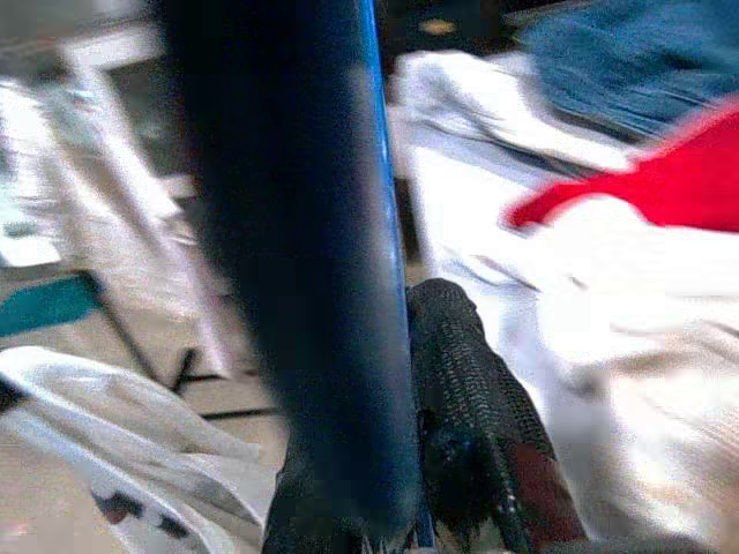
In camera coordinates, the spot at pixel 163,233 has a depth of 30.0 inches.
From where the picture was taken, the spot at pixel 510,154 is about 16.7 inches away.
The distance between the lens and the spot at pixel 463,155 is 17.2 inches.
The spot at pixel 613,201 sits 9.9 inches from the camera.
